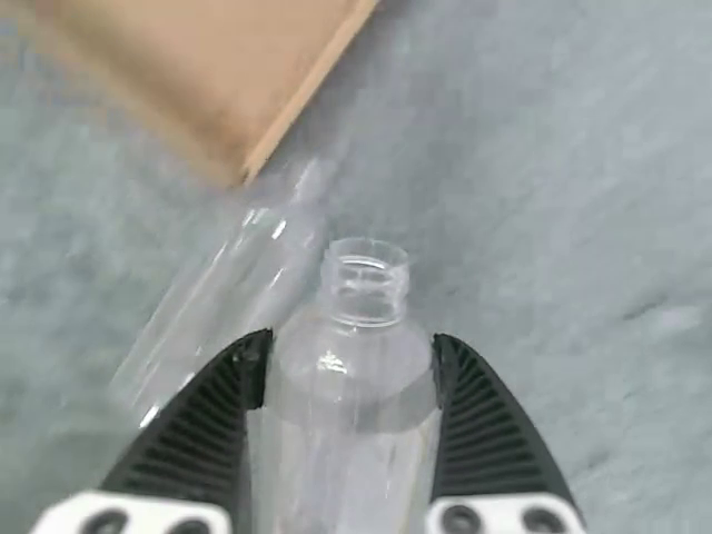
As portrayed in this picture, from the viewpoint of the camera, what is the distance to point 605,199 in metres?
0.268

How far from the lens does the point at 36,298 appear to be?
185mm

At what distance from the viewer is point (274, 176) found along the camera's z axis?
0.685ft

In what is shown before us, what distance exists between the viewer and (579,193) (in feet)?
0.858

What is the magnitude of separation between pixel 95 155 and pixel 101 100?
0.066 feet

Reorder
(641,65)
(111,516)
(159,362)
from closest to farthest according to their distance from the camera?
(111,516)
(159,362)
(641,65)

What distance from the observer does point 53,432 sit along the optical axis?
18.9cm

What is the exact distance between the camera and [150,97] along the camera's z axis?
0.193m

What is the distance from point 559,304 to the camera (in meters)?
0.265

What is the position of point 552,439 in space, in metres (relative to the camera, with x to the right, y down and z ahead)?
(0.101, 0.093, 0.273)

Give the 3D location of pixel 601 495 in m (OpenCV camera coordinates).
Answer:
(0.135, 0.131, 0.290)

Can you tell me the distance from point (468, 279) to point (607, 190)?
9.4cm

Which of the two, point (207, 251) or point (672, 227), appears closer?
point (207, 251)

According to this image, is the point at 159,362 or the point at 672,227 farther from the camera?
the point at 672,227

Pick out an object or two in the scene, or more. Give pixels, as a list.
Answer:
- open-necked clear bottle (350, 423)

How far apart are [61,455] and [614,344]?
272mm

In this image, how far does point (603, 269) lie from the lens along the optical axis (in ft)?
0.894

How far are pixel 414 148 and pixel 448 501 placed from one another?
173 mm
